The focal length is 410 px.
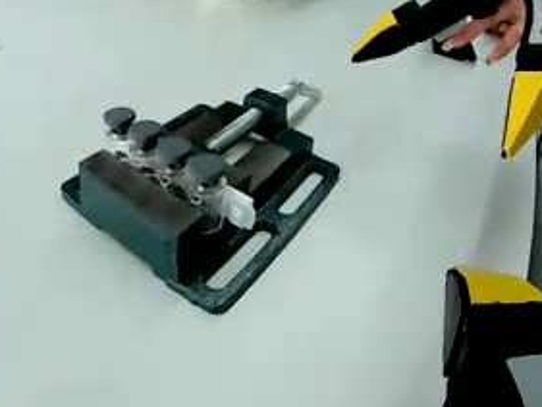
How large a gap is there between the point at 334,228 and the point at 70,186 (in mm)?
181

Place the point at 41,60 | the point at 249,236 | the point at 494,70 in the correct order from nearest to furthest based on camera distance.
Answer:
the point at 249,236, the point at 41,60, the point at 494,70

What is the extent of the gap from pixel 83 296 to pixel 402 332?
0.176 m

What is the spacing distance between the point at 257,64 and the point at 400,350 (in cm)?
34.8

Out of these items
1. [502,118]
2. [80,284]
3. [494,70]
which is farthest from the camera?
[494,70]

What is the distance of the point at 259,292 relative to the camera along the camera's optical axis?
0.229 metres

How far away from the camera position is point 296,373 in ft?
0.640

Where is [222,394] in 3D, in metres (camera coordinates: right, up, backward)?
(-0.019, -0.094, -0.181)

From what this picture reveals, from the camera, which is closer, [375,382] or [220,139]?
[375,382]

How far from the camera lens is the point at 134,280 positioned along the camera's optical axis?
0.220m

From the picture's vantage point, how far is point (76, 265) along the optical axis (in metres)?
0.218

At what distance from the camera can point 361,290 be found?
0.239 meters

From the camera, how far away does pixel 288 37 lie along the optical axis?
520mm

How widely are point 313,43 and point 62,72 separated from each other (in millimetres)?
326

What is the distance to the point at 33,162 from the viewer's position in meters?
0.270

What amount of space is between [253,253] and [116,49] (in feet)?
1.074

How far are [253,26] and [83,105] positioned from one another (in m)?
0.304

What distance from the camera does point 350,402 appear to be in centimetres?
18.6

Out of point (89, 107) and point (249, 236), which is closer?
point (249, 236)

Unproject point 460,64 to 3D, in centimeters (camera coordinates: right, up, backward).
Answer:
(29.0, 18.7, -54.0)

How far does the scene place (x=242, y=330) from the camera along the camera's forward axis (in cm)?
20.9

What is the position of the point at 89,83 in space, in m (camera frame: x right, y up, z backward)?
(-0.181, 0.115, -0.366)
